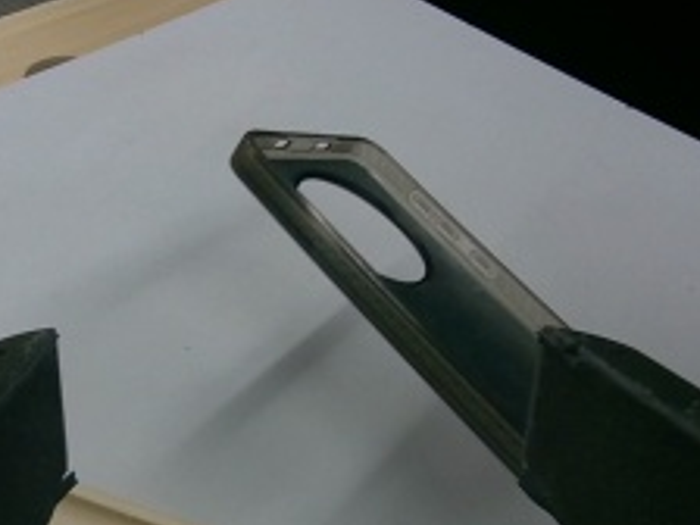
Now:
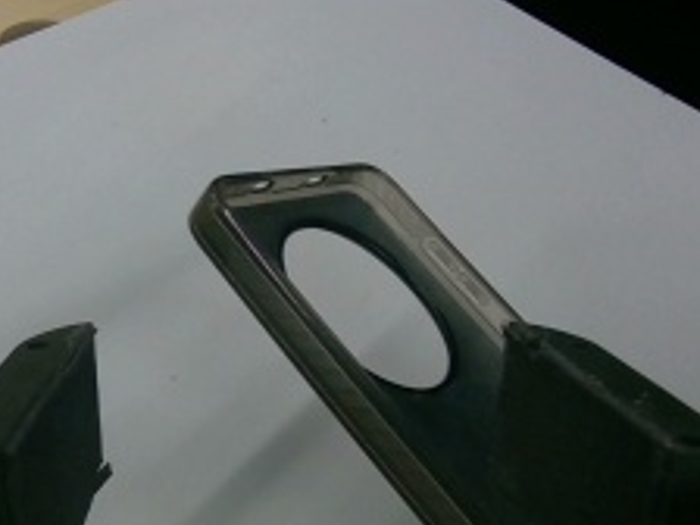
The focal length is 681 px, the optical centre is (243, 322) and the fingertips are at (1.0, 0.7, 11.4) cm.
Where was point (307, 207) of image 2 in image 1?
[317, 166]
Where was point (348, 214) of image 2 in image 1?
[349, 174]
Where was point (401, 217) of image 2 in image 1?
[391, 178]
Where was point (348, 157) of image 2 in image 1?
[348, 132]
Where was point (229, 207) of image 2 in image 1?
[263, 154]
